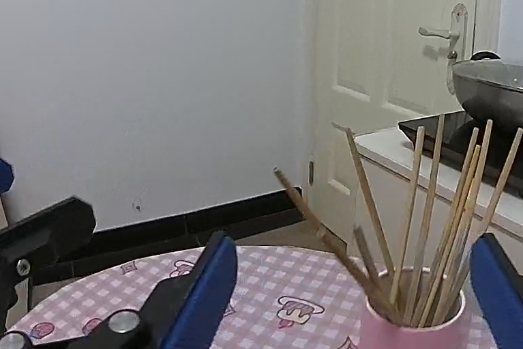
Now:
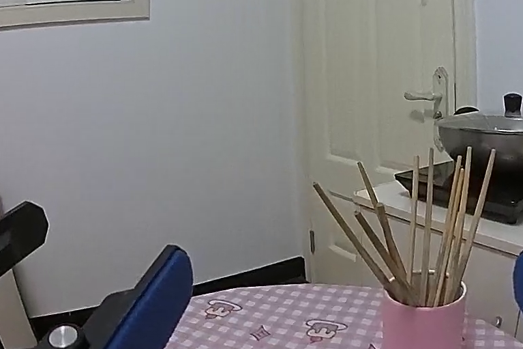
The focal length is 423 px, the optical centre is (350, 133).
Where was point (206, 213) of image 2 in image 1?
[202, 139]
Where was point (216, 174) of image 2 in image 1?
[215, 98]
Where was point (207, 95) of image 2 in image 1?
[210, 15]
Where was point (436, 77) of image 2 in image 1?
[455, 14]
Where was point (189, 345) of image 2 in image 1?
hidden
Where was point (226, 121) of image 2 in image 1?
[228, 43]
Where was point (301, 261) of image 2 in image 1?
[298, 193]
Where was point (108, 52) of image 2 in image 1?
out of view
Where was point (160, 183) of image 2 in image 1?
[156, 107]
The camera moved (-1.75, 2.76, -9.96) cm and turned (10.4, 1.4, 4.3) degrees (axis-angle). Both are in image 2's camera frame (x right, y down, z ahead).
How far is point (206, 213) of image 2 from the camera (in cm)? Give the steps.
Same point in image 1: (202, 139)
Lens distortion: too large to triangulate
Depth by eye ≈ 176.1 cm
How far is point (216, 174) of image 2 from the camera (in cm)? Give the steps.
Same point in image 1: (215, 98)
Lens distortion: too large to triangulate
Depth by eye ≈ 177.7 cm
